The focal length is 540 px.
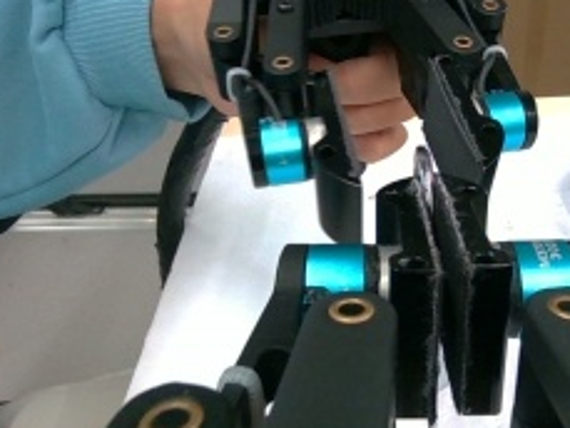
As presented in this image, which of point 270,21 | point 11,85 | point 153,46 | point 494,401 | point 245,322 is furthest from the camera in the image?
point 245,322

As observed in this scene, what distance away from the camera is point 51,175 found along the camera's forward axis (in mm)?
326

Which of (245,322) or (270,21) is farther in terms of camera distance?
(245,322)

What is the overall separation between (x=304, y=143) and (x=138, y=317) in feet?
4.24

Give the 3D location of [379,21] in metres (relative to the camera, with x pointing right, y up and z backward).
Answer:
(0.033, 0.067, -0.185)

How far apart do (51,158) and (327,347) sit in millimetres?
292

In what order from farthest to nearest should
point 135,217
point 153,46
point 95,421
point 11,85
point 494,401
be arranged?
point 135,217 > point 95,421 > point 11,85 > point 153,46 > point 494,401

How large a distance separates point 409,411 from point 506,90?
0.320ft

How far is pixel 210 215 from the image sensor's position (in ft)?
1.44

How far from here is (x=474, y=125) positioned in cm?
12.1

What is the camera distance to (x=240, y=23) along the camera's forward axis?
15.6 cm

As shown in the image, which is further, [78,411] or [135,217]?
[135,217]

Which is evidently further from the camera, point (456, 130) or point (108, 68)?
point (108, 68)

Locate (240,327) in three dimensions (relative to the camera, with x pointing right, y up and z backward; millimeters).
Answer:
(-25, -68, -336)

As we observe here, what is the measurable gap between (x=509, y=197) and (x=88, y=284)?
126.3cm

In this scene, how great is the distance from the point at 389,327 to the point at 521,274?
0.03 metres

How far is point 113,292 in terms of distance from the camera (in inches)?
56.22

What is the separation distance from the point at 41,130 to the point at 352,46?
19.2 centimetres

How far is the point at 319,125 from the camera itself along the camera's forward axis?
0.12 m

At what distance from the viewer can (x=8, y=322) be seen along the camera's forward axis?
1390 mm

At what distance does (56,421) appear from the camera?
0.47 metres

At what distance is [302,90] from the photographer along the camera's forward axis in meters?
0.14

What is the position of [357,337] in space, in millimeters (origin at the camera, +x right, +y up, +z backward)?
(9, -15, -65)
